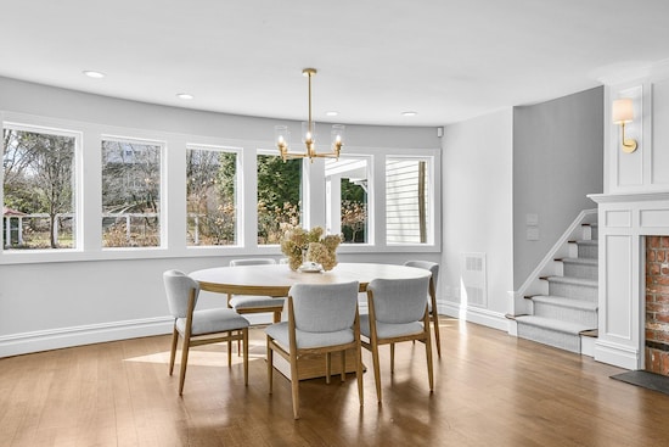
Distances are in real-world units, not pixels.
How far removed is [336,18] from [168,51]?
53.9 inches

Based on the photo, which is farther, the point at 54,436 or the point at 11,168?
the point at 11,168

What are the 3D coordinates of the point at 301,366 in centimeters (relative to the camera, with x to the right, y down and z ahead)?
(-26, 111, 371)

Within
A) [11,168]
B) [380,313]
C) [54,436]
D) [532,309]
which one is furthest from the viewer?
[532,309]

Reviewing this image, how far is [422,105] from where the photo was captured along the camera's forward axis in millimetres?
5293

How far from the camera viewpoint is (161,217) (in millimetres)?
5300

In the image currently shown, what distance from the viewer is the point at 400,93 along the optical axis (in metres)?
4.78

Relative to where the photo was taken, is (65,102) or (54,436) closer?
(54,436)

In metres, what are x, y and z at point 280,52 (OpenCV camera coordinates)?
(-0.41, -1.29, 3.62)

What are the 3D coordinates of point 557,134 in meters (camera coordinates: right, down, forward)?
(2.54, -1.01, 5.53)

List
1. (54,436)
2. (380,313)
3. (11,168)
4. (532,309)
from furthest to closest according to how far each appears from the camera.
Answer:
(532,309) > (11,168) > (380,313) > (54,436)

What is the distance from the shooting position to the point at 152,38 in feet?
10.8

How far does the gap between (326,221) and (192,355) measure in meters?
2.56

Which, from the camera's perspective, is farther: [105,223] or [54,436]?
[105,223]

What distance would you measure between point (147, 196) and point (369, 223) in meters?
2.84

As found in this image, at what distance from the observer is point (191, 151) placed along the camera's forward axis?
5.52 m

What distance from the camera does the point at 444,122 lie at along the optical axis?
6.24m

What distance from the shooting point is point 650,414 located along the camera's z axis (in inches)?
121

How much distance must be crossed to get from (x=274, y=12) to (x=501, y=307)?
13.6 ft

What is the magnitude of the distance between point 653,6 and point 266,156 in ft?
13.6

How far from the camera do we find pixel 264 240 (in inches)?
233

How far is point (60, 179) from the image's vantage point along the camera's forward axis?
4.70 m

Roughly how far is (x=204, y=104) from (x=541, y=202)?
392 cm
